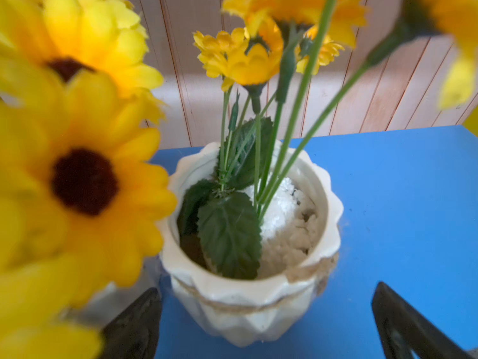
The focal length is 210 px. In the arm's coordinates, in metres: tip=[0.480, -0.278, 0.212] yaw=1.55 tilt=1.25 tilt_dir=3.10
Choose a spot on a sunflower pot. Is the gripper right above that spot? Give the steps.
Sunflower pot: pixel (247, 311)
Where the gripper would land: (267, 293)
Error right in the image ≈ -0.008 m
Error up in the image ≈ -0.010 m
Image right, in the arm's axes = (cos(yaw), sin(yaw)) = (cos(1.55), sin(1.55)) = (0.021, 1.000)
Image up, in the arm's axes = (-sin(yaw), cos(yaw)) = (-1.000, 0.021)
Move = error right × image right + error up × image up = -0.008 × (0.021, 1.000) + (-0.010) × (-1.000, 0.021) = (0.010, -0.008) m
Target = tip + move = (0.480, -0.278) + (0.010, -0.008) = (0.490, -0.286) m
Length of the move = √(0.010² + (-0.008)²) = 0.013 m
Lined up (within 0.02 m)? 0.013 < 0.02, so yes
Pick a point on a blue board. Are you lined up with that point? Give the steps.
Blue board: pixel (453, 229)
Where the gripper would land: (267, 293)
Error right in the image ≈ 0.163 m
Error up in the image ≈ 0.063 m
Image right, in the arm's axes = (cos(yaw), sin(yaw)) = (cos(1.55), sin(1.55)) = (0.021, 1.000)
Image up, in the arm's axes = (-sin(yaw), cos(yaw)) = (-1.000, 0.021)
Move = error right × image right + error up × image up = 0.163 × (0.021, 1.000) + 0.063 × (-1.000, 0.021) = (-0.060, 0.164) m
Target = tip + move = (0.480, -0.278) + (-0.060, 0.164) = (0.420, -0.114) m
Length of the move = √((-0.060)² + 0.164²) = 0.175 m
Lined up (within 0.02 m)? 0.175 ≥ 0.02, so no
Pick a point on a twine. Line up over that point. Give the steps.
Twine: pixel (319, 270)
Where the gripper would land: (267, 293)
Error right in the image ≈ 0.018 m
Error up in the image ≈ 0.000 m
Image right, in the arm's axes = (cos(yaw), sin(yaw)) = (cos(1.55), sin(1.55)) = (0.021, 1.000)
Image up, in the arm's axes = (-sin(yaw), cos(yaw)) = (-1.000, 0.021)
Move = error right × image right + error up × image up = 0.018 × (0.021, 1.000) + 0.000 × (-1.000, 0.021) = (0.000, 0.018) m
Target = tip + move = (0.480, -0.278) + (0.000, 0.018) = (0.480, -0.260) m
Length of the move = √(0.000² + 0.018²) = 0.018 m
Lined up before moving (within 0.02 m)? 0.018 < 0.02, so yes
